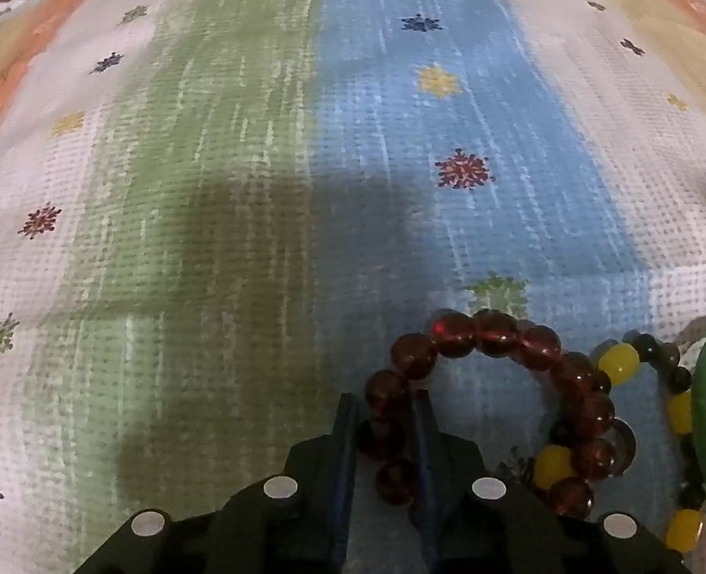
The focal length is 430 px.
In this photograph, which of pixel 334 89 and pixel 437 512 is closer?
pixel 437 512

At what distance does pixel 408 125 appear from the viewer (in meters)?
0.170

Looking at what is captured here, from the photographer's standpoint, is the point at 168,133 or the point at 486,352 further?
the point at 168,133

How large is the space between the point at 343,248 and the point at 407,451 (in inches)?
2.74

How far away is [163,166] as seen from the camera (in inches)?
6.52

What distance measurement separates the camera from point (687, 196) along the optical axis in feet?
0.482

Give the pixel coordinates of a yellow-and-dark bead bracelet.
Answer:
(616, 362)

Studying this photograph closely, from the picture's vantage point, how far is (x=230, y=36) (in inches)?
8.22

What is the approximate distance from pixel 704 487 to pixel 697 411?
0.100ft

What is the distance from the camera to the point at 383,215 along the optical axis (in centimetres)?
14.9

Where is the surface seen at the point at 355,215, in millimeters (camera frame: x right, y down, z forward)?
(1, -25, 150)

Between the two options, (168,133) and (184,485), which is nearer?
(184,485)

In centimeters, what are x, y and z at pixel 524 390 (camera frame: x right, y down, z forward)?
(5.1, 3.1, 11.9)

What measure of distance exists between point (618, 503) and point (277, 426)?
4.22 inches

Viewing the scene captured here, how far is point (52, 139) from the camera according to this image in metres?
0.183

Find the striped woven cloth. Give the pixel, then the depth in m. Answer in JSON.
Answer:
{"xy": [235, 192], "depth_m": 0.157}

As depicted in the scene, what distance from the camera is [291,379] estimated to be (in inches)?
4.89

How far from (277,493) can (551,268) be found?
0.113 m

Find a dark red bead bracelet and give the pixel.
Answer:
[486, 331]

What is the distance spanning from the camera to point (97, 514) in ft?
0.338
